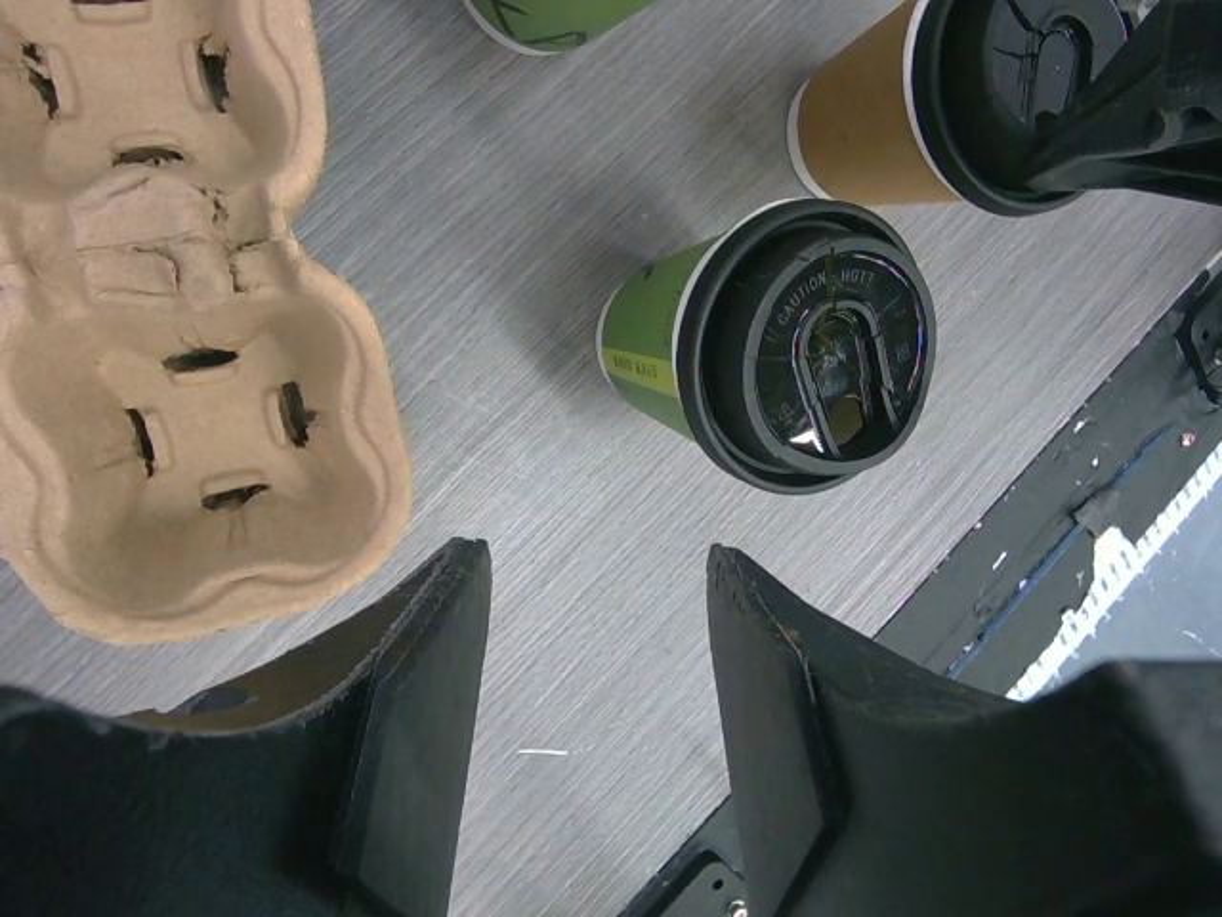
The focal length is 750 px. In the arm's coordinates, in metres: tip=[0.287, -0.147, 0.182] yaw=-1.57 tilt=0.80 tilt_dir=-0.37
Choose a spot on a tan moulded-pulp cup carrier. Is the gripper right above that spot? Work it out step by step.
Tan moulded-pulp cup carrier: pixel (205, 472)
Spot straight below the gripper: (455, 449)
Error right in the image ≈ -0.087 m
Error up in the image ≈ 0.001 m
Image right, in the arm's axes = (cos(yaw), sin(yaw)) = (cos(-1.57), sin(-1.57)) = (0.001, -1.000)
Image up, in the arm's axes = (-sin(yaw), cos(yaw)) = (1.000, 0.001)
Move = error right × image right + error up × image up = -0.087 × (0.001, -1.000) + 0.001 × (1.000, 0.001) = (0.001, 0.087) m
New position = tip + move = (0.287, -0.147) + (0.001, 0.087) = (0.288, -0.060) m
Length of the move = √(0.001² + 0.087²) = 0.087 m
Lined up (within 0.02 m)? 0.087 ≥ 0.02, so no
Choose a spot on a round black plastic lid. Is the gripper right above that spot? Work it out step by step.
Round black plastic lid: pixel (999, 67)
Spot straight below the gripper: (455, 449)
Error right in the image ≈ 0.153 m
Error up in the image ≈ 0.128 m
Image right, in the arm's axes = (cos(yaw), sin(yaw)) = (cos(-1.57), sin(-1.57)) = (0.001, -1.000)
Image up, in the arm's axes = (-sin(yaw), cos(yaw)) = (1.000, 0.001)
Move = error right × image right + error up × image up = 0.153 × (0.001, -1.000) + 0.128 × (1.000, 0.001) = (0.128, -0.153) m
New position = tip + move = (0.287, -0.147) + (0.128, -0.153) = (0.415, -0.300) m
Length of the move = √(0.128² + (-0.153)²) = 0.199 m
Lined up (within 0.02 m)? 0.199 ≥ 0.02, so no
